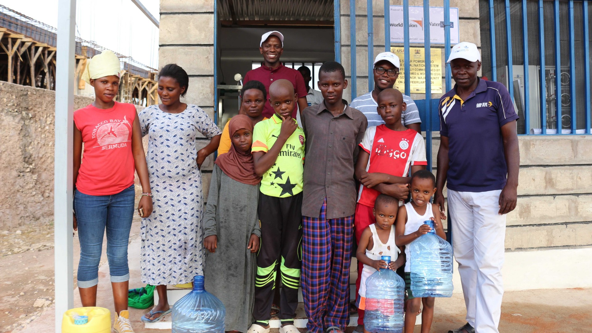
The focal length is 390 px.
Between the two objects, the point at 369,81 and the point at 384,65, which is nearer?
the point at 384,65

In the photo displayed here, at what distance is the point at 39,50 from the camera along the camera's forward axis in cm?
1060

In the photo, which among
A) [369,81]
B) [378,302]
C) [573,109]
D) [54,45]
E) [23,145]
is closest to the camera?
[378,302]

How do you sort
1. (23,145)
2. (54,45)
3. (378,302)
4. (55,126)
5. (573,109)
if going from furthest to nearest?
(54,45) → (23,145) → (573,109) → (378,302) → (55,126)

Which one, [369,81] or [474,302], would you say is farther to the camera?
[369,81]

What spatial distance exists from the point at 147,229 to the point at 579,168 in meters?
4.14

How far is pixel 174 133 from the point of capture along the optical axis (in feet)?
9.27

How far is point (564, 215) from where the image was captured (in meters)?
3.96

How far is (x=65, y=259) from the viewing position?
5.92ft

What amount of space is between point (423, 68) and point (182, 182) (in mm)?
2498

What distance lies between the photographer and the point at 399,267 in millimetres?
2650

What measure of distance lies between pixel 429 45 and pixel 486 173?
1.41 m

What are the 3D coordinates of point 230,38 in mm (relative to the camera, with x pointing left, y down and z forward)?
(1291, -2518, 7734)

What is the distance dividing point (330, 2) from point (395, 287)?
4513mm

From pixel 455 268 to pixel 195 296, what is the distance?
247 cm

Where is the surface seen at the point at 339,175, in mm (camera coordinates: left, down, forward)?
(-291, 58, 2609)

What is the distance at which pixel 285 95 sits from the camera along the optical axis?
2.55 meters

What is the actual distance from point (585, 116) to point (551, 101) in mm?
371

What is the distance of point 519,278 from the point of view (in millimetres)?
3762

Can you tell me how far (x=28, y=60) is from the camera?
10.5 meters

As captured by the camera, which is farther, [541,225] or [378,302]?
[541,225]

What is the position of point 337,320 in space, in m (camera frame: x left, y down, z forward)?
(-0.28, 1.06, 2.70)

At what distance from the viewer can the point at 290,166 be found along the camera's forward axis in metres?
2.66
